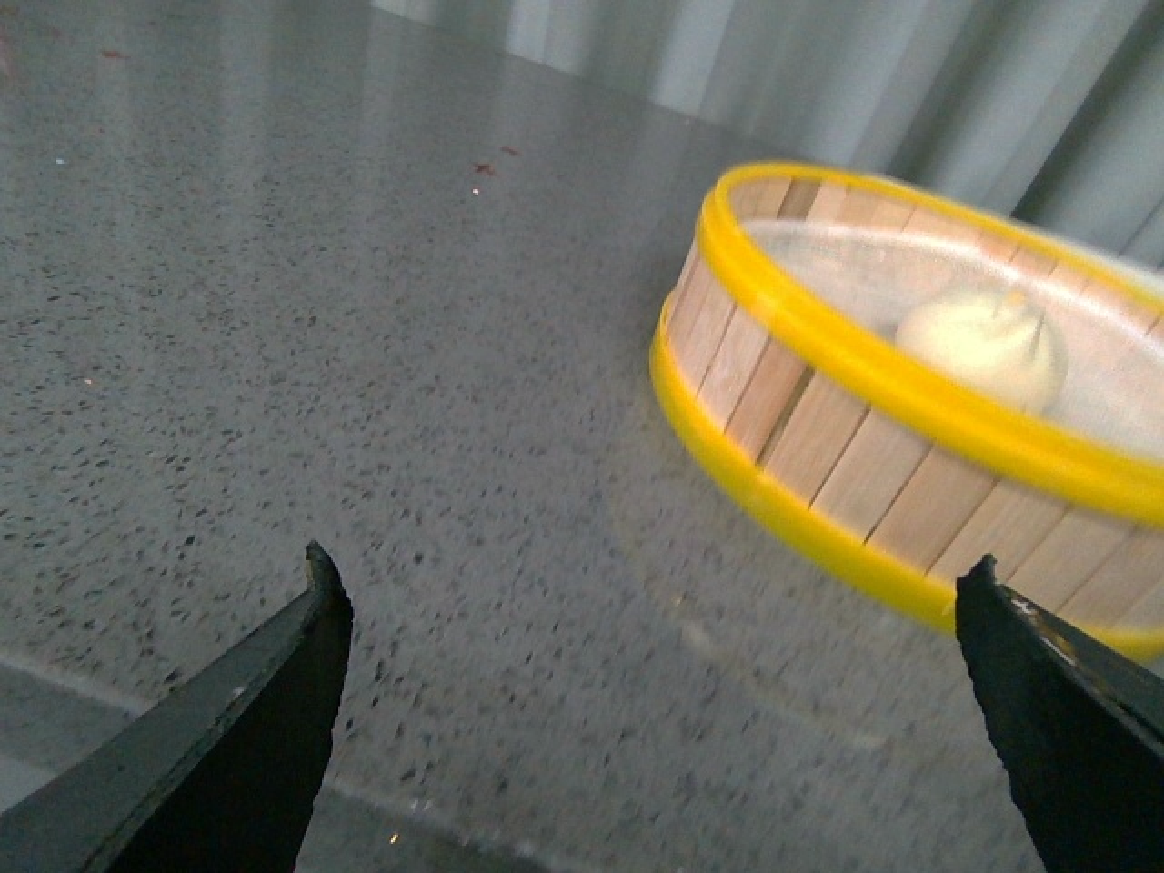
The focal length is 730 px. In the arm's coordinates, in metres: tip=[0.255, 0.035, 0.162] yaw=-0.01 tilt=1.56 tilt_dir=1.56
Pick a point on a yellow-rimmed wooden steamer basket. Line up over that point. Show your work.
Yellow-rimmed wooden steamer basket: at (883, 468)
Going straight down, the gripper lands at: (547, 841)
Error right in the image ≈ 0.077 m
Error up in the image ≈ 0.087 m
Image right, in the arm's axes = (cos(yaw), sin(yaw)) = (cos(-0.01), sin(-0.01)) = (1.000, -0.010)
Image up, in the arm's axes = (-sin(yaw), cos(yaw)) = (0.010, 1.000)
Move = error right × image right + error up × image up = 0.077 × (1.000, -0.010) + 0.087 × (0.010, 1.000) = (0.078, 0.086) m
New position = tip + move = (0.255, 0.035) + (0.078, 0.086) = (0.333, 0.121) m
Distance to move = √(0.078² + 0.086²) = 0.116 m
Lined up before moving (within 0.02 m)? 0.116 ≥ 0.02, so no
